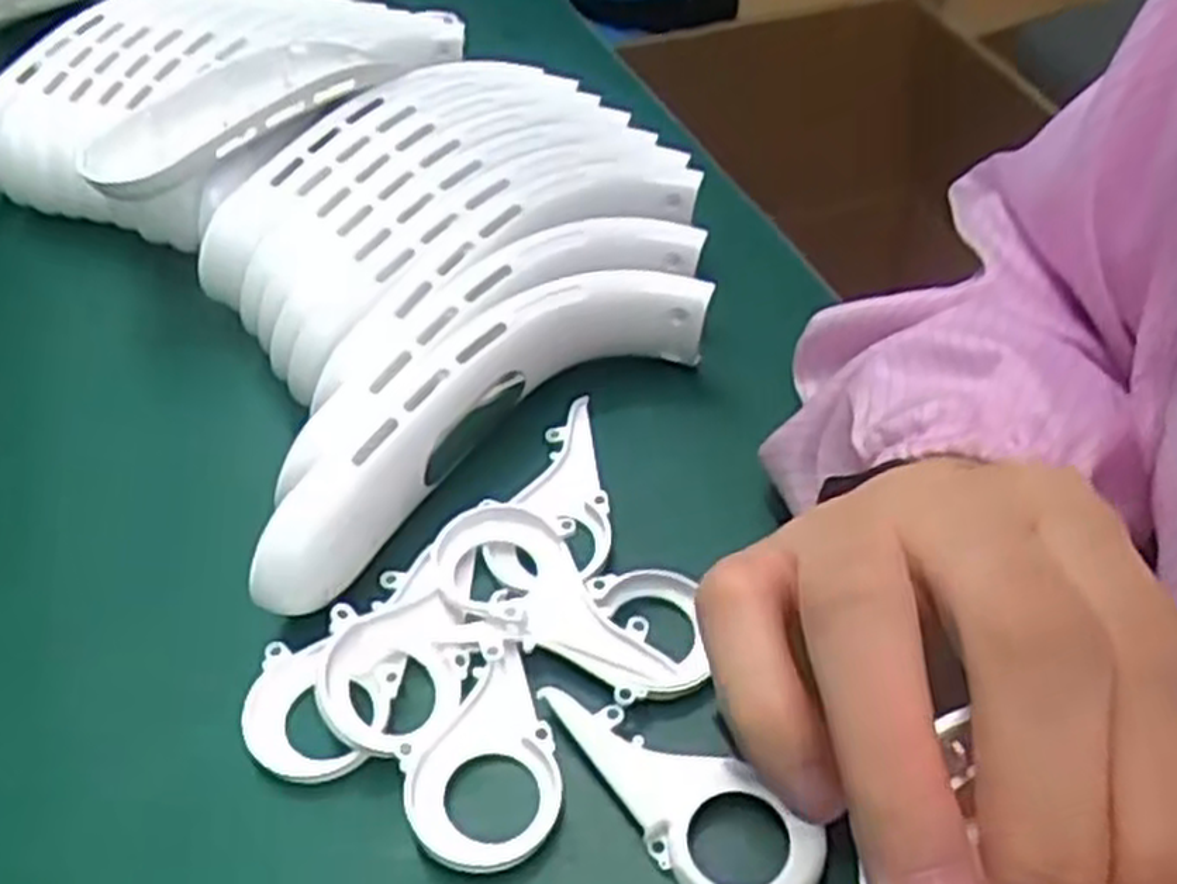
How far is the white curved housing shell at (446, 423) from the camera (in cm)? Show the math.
Edges: (248, 587), (712, 284)
Real size ≈ 20.6 cm
Size in pixels = √((712 - 248)² + (587 - 284)²) = 554 px
Focal length ≈ 1060 px
Distance from the camera = focal length × real size / size in pixels = 1060 × 20.6 / 554 = 39.4 cm
